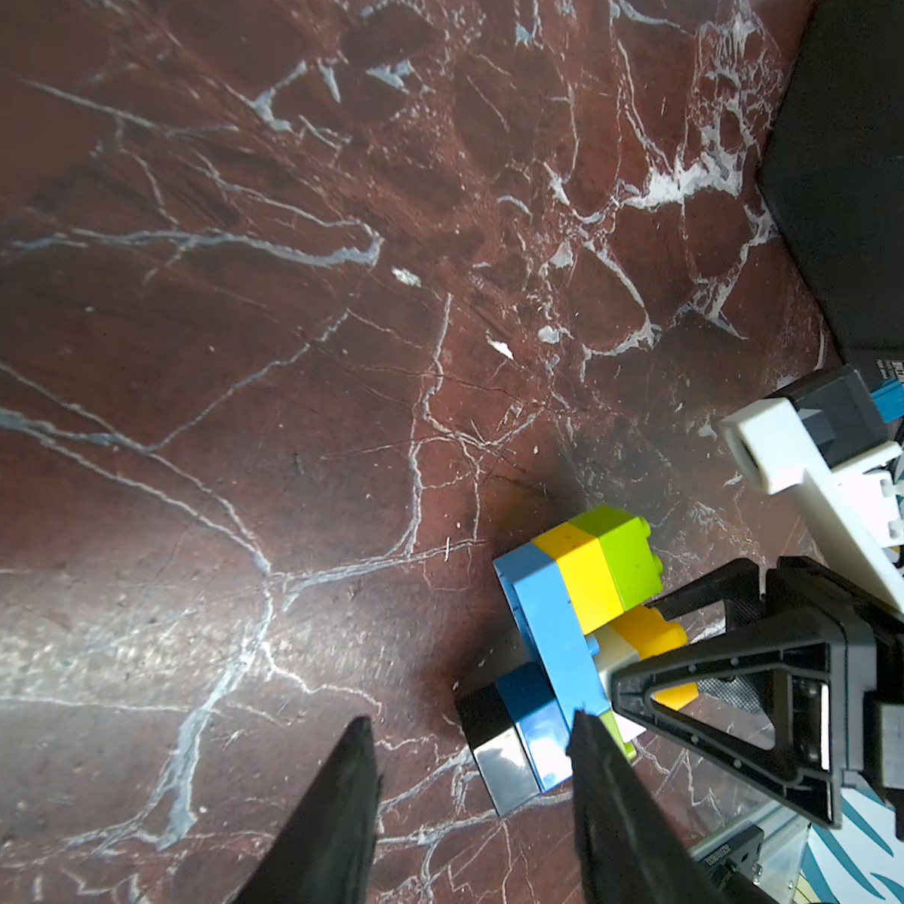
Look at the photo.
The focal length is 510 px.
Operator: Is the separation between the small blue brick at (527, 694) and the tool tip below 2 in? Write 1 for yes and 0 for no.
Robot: 0
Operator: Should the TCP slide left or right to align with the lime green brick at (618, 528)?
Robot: right
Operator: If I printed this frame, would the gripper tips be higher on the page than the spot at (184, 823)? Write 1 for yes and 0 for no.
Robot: 1
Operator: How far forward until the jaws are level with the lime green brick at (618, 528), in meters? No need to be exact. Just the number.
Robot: 0.10
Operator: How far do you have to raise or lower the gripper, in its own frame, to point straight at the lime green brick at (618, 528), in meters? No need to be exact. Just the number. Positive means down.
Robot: 0.03
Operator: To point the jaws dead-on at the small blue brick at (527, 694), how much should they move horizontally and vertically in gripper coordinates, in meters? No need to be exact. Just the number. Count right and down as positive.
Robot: 0.02, 0.09
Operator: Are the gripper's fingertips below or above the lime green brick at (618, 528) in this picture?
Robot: below
